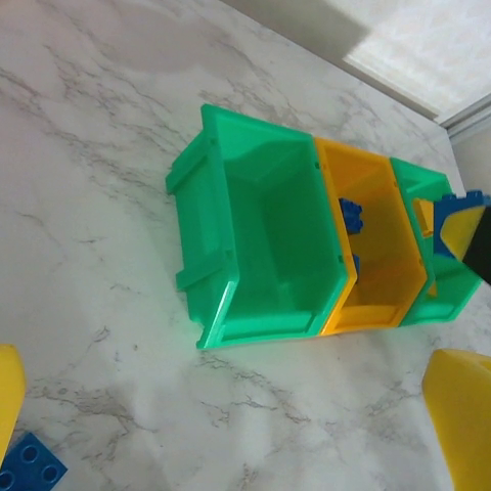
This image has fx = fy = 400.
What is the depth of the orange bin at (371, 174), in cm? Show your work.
Real size ~ 18.0 cm
Edge pixels: (368, 153), (374, 328)
Size in pixels = sqrt((374 - 368)**2 + (328 - 153)**2) = 175 px
Distance from the camera = focal length * real size / size in pixels = 400 * 18.0 / 175 = 41.1 cm
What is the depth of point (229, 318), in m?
0.294
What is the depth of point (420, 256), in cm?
40.2
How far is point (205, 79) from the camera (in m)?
0.438
